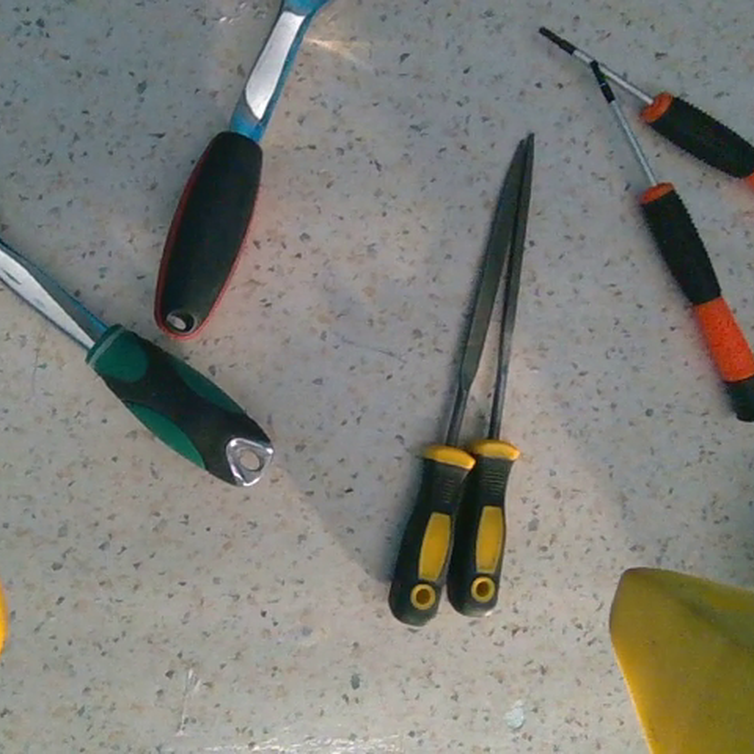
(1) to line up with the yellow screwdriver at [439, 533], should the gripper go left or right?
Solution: right
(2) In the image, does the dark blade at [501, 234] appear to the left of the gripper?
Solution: nope
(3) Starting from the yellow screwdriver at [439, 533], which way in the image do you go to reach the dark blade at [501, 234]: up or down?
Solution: up
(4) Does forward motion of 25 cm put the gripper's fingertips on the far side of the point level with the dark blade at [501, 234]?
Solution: yep
